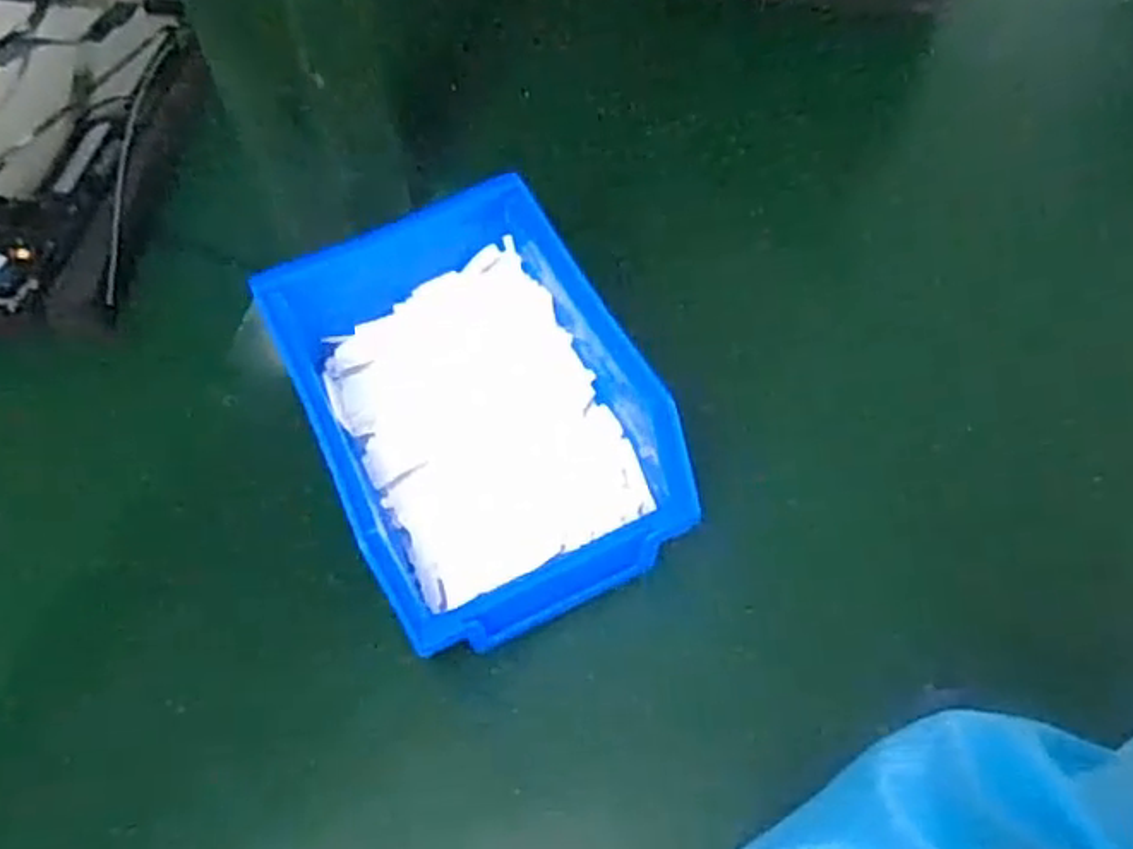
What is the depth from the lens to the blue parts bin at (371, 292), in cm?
36.9
